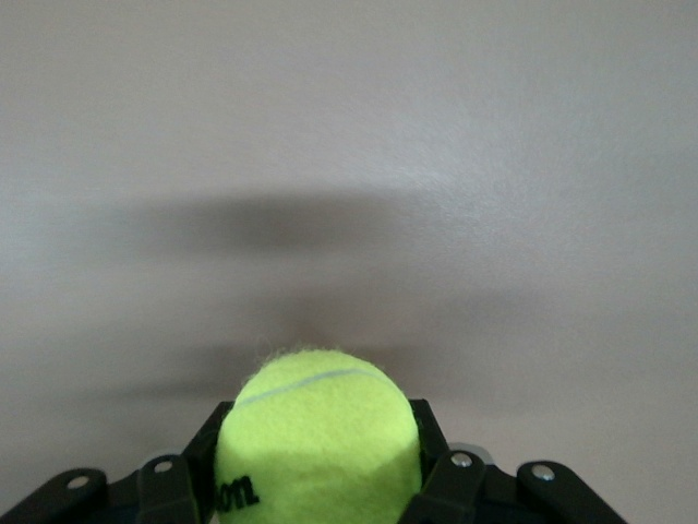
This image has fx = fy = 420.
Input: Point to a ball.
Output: <321, 443>
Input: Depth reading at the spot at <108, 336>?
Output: ~230 mm
